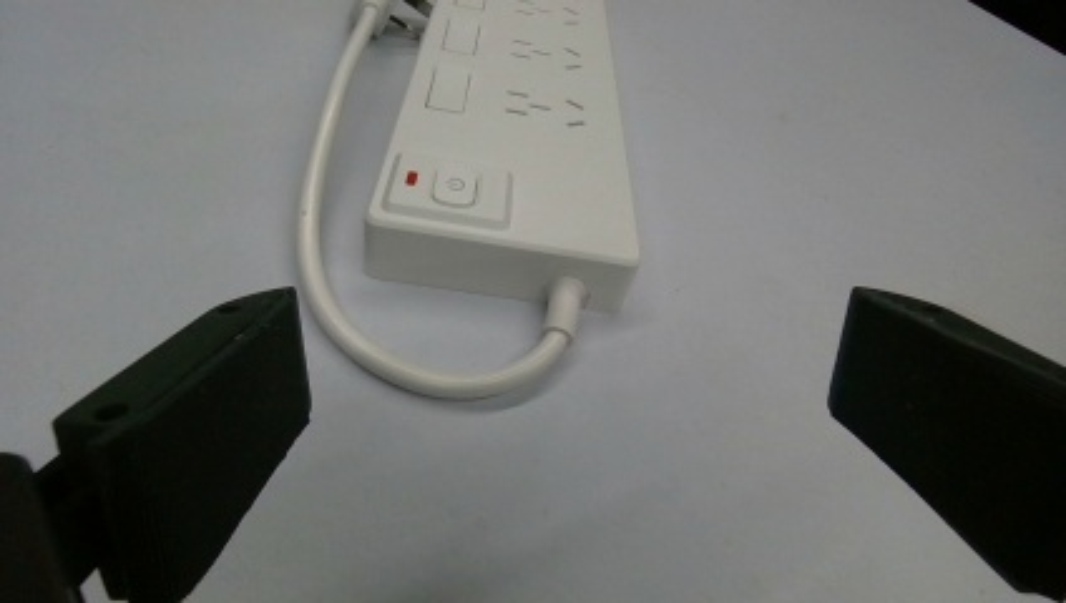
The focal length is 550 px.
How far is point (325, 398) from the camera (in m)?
0.146
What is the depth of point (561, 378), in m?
0.166
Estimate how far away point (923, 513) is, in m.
0.162
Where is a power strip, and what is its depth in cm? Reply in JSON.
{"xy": [501, 212], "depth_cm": 16.7}
